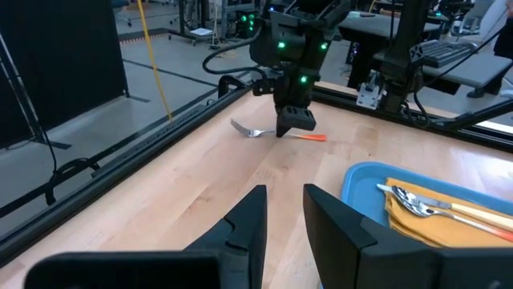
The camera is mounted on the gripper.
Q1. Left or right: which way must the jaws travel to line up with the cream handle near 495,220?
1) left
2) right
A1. 2

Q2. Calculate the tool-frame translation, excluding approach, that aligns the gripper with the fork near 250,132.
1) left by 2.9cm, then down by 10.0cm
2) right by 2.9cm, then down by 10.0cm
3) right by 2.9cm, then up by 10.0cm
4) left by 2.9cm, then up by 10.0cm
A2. 1

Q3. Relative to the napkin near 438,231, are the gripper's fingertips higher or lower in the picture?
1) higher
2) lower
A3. 1

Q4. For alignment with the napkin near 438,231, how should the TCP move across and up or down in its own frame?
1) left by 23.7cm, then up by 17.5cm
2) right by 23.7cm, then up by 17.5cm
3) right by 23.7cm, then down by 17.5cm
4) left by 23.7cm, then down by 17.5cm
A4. 3

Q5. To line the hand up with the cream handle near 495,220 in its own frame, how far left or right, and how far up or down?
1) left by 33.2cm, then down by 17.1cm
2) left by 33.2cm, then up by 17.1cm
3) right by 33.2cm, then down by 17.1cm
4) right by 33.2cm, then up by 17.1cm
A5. 3

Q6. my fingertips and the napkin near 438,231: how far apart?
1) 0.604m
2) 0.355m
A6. 2

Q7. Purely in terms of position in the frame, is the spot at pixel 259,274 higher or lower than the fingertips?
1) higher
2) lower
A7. 2

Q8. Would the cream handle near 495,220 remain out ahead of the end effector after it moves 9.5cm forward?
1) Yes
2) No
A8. 1

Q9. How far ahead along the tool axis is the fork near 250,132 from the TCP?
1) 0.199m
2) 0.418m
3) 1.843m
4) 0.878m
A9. 2

